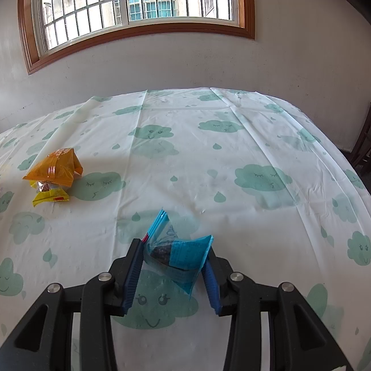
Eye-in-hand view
Of the surface at x=111, y=251 and the orange packet located at x=55, y=168, the one in front from the camera's view is the surface at x=111, y=251.
The range from the camera to the surface at x=303, y=180 is 0.18m.
The direct distance between the surface at x=22, y=236 and the orange packet located at x=55, y=168 works out to 0.09m.
The direct distance between the surface at x=86, y=185 and the surface at x=190, y=300 works out to 0.16m.
The surface at x=22, y=236 lies at roughly 0.12m from the camera.
The surface at x=135, y=160 is at a depth of 0.20m.
Measured point to point, the surface at x=303, y=180 and the surface at x=111, y=251 are 0.22m apart.
